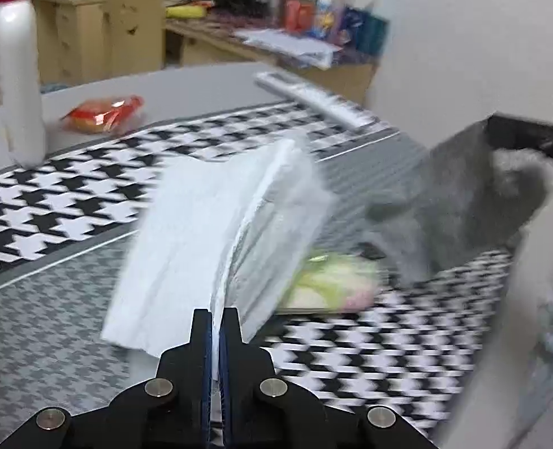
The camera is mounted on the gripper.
I'd like the distance from the camera to the grey fluffy cloth near x=454, y=203.
19.6 centimetres
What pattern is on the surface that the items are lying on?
The surface has a black-and-white houndstooth pattern with grey areas.
which is deeper point x=165, y=12 or point x=389, y=83
Point x=389, y=83
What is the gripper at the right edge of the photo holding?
a grey cloth
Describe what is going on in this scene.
A gripper in the foreground is pinching a white sheet of cloth or paper, while another gripper on the right holds something grey and blurry. Several small items, including a red packet, lie around them. More furniture and colourful clutter can be seen in the background.
What's the camera depth reading for the point near x=211, y=243?
13.8 centimetres
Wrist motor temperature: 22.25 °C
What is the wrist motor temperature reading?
The wrist motor temperature reads 22.25 °C.
